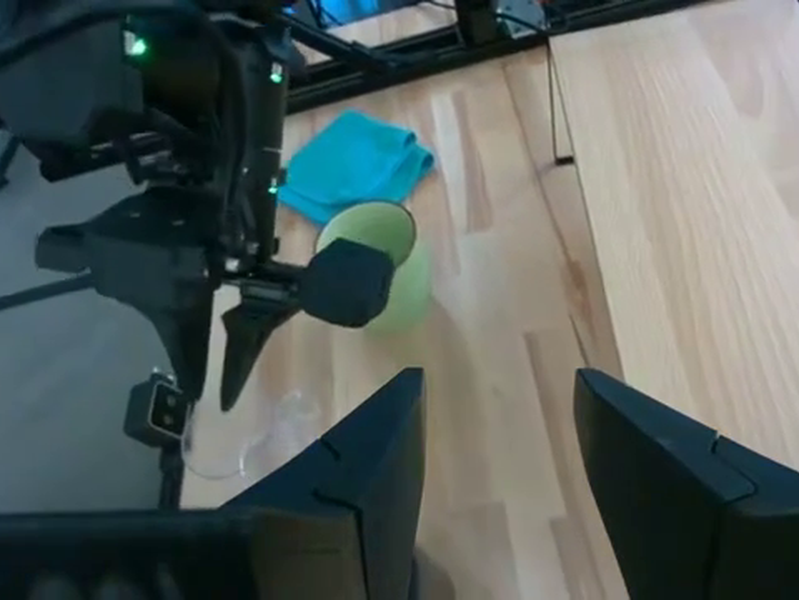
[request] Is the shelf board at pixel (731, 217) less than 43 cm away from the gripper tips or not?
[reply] Yes
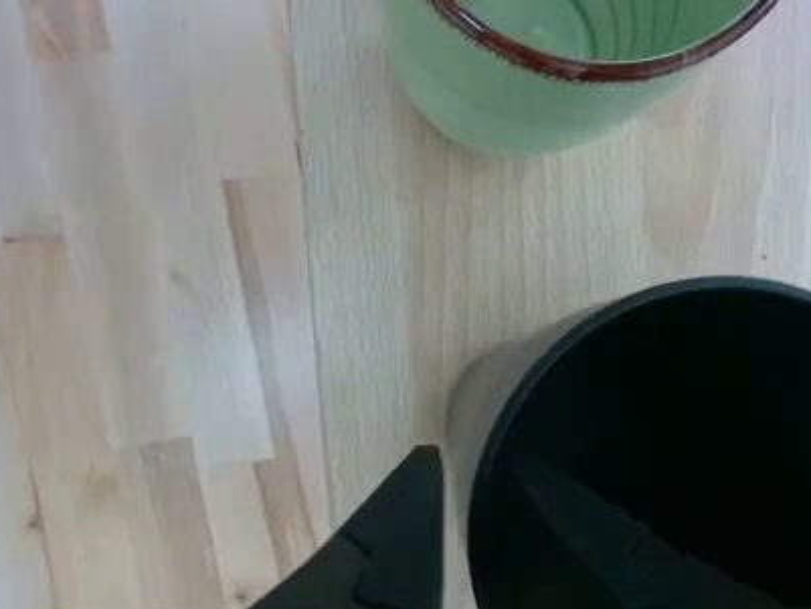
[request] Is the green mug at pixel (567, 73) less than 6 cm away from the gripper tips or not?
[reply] No
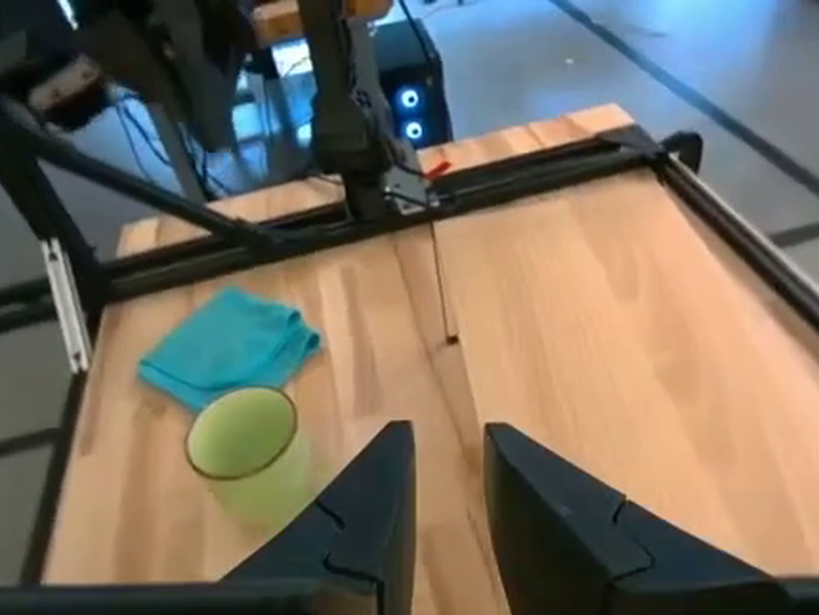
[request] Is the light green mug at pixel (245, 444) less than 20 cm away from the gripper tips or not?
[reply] No
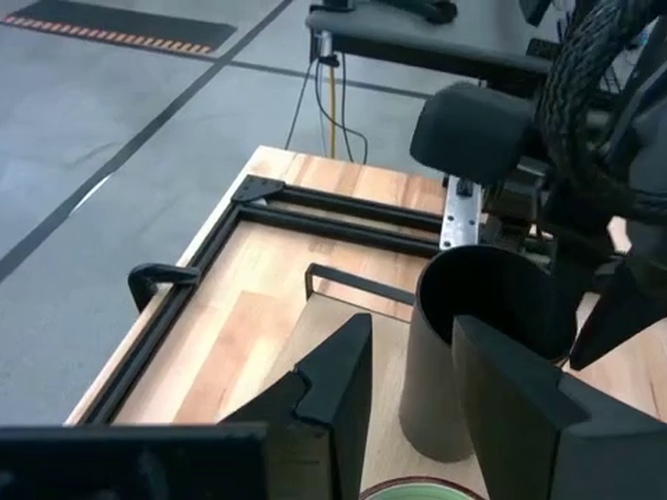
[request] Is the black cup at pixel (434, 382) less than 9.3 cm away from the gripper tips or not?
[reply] No
